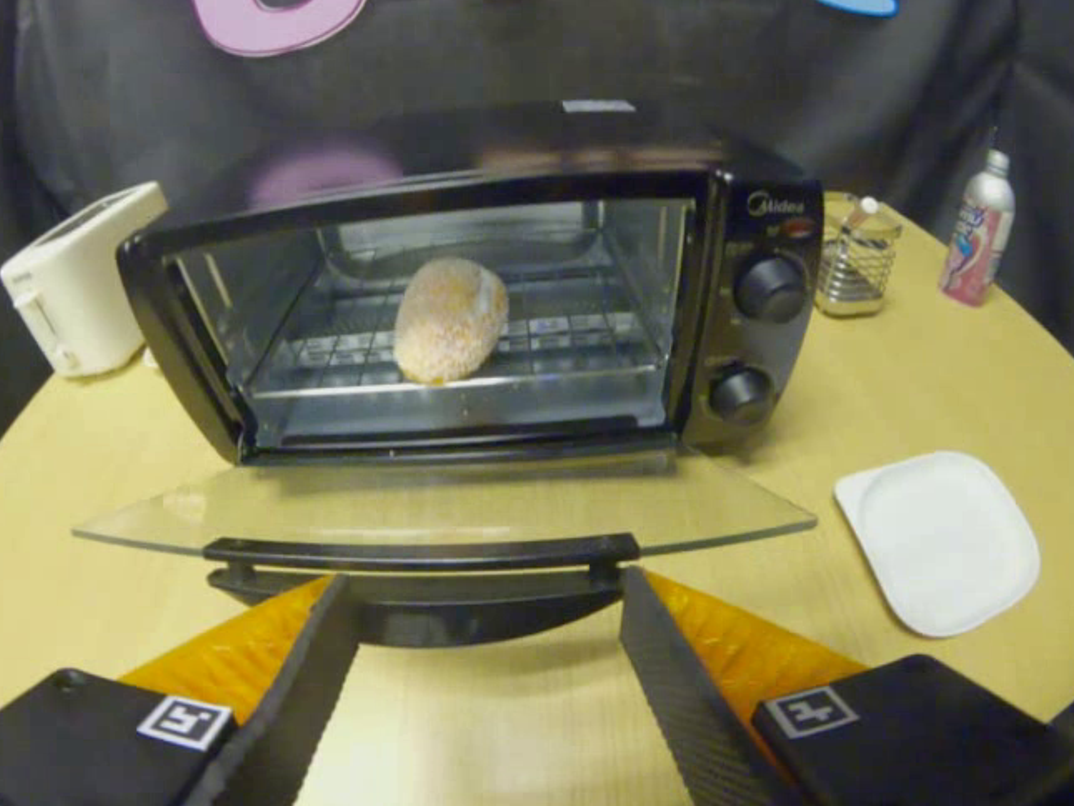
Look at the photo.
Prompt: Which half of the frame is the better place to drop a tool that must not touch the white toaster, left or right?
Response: right

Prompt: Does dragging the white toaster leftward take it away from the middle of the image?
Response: yes

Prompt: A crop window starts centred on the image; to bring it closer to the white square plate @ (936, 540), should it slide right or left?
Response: right

